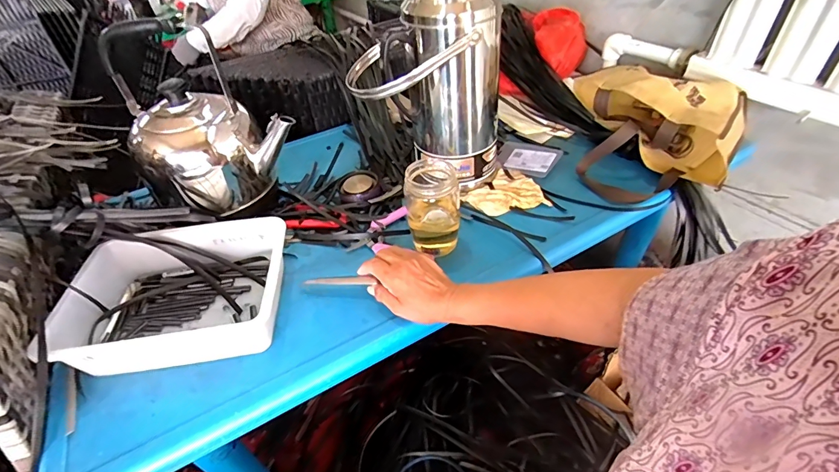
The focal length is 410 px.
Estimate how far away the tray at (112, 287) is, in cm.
55.9
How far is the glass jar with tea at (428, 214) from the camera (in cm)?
59.8
